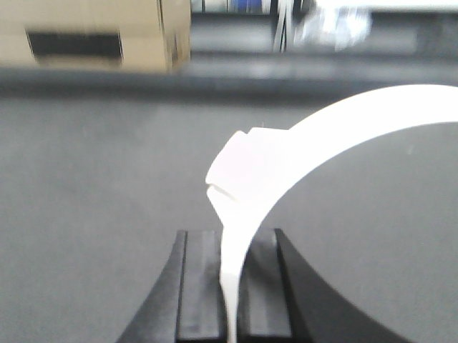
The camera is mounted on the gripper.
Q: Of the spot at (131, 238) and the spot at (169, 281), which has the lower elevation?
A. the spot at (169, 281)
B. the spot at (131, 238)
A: B
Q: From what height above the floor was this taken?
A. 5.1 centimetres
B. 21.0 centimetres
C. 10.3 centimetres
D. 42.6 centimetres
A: D
